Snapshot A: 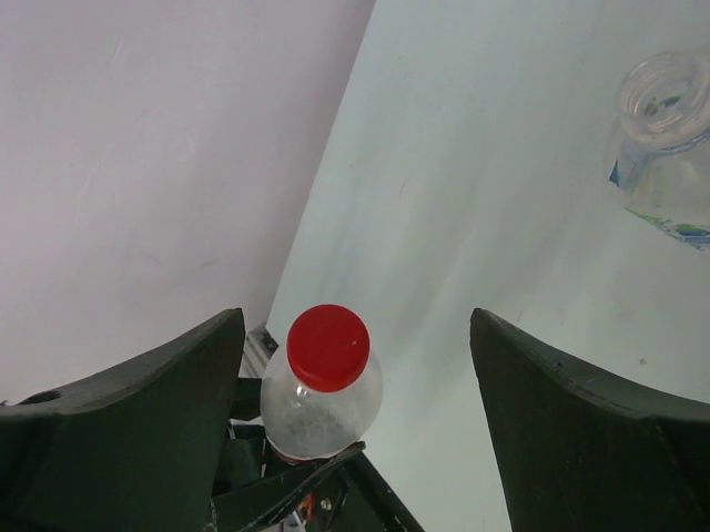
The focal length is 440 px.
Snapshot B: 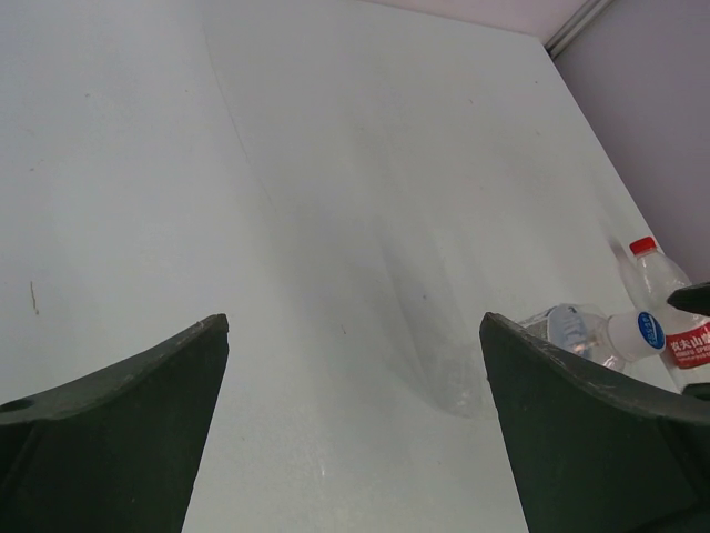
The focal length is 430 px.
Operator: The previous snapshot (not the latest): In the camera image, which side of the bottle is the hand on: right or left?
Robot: left
